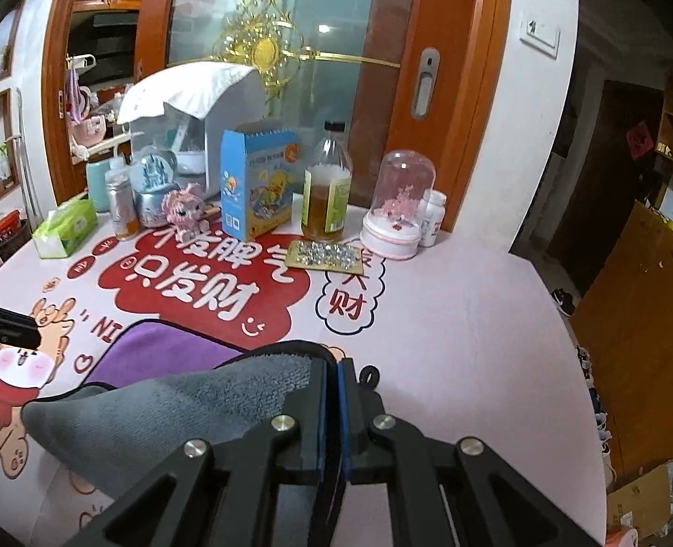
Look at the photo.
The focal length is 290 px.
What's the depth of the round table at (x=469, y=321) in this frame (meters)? 0.375
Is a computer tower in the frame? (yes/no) No
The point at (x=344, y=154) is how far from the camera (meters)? 0.404
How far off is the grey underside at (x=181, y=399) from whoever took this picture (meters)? 0.142
